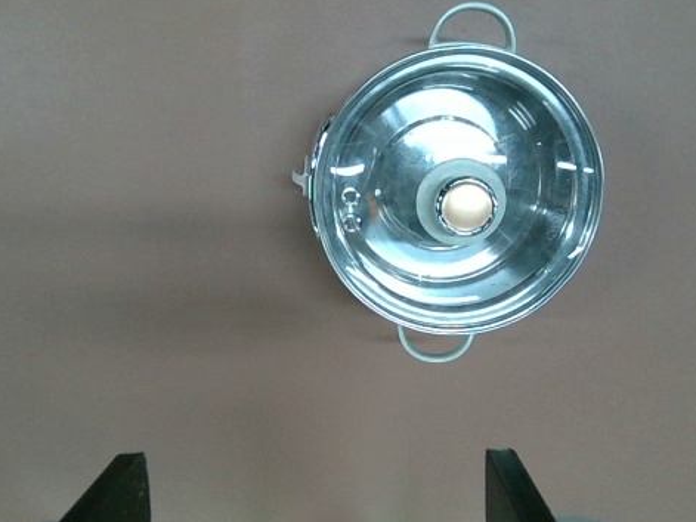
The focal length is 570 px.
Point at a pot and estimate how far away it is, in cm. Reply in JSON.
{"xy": [451, 182], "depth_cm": 42.7}
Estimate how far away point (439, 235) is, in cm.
43.9
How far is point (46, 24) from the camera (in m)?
0.578
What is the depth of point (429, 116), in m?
0.551
